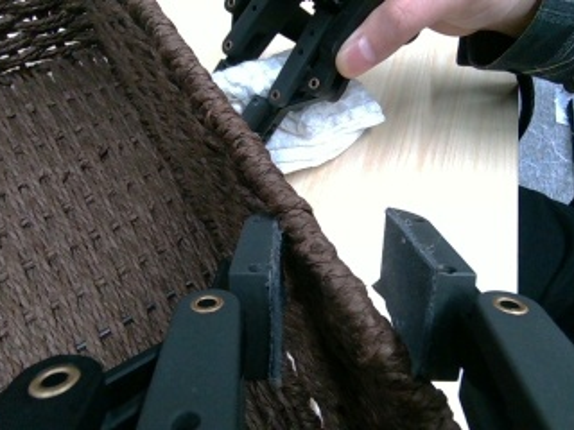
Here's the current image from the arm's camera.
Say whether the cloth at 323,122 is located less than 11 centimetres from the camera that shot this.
Nope.

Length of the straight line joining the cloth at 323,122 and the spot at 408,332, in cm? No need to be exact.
17 centimetres.

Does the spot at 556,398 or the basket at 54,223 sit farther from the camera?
The basket at 54,223.

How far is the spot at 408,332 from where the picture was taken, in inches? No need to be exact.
3 inches.

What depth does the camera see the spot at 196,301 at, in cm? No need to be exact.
7 centimetres.

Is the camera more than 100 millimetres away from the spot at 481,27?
Yep.

